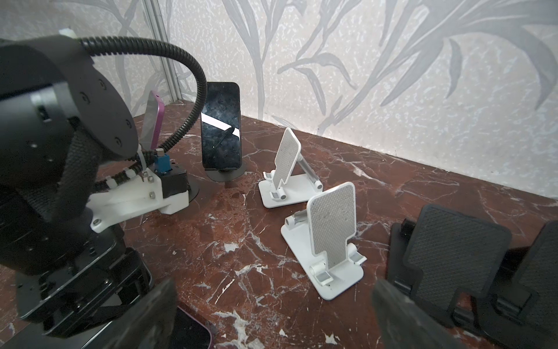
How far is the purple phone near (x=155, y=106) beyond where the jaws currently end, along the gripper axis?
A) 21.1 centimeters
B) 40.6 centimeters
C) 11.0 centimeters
A) 21.1 centimeters
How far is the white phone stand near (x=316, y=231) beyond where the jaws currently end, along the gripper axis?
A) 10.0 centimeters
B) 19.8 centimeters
A) 10.0 centimeters
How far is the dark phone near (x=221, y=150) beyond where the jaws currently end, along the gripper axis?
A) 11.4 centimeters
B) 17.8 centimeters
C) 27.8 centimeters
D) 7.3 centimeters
C) 27.8 centimeters
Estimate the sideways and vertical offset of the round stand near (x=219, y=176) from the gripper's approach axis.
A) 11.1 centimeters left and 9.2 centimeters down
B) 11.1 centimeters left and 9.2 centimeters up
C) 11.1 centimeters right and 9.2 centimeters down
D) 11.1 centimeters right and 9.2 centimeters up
A) 11.1 centimeters left and 9.2 centimeters down
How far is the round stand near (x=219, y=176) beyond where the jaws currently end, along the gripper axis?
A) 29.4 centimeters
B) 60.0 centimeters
A) 29.4 centimeters
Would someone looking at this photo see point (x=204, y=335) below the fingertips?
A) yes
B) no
A) yes
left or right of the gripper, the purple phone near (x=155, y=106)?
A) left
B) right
A) left
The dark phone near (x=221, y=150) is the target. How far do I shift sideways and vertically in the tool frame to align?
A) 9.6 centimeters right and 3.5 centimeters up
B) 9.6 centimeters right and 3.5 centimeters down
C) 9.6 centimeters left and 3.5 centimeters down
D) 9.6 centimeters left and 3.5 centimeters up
C) 9.6 centimeters left and 3.5 centimeters down
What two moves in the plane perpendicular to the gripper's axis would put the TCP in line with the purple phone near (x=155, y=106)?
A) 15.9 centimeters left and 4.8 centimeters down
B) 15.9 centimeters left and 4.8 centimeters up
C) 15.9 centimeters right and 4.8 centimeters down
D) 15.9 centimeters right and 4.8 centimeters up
B) 15.9 centimeters left and 4.8 centimeters up
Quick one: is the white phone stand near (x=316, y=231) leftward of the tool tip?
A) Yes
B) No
B) No
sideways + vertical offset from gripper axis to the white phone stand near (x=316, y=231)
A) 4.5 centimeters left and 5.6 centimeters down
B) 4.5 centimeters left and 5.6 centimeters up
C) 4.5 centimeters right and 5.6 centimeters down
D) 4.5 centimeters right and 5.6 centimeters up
C) 4.5 centimeters right and 5.6 centimeters down
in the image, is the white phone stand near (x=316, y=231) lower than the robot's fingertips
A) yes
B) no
B) no
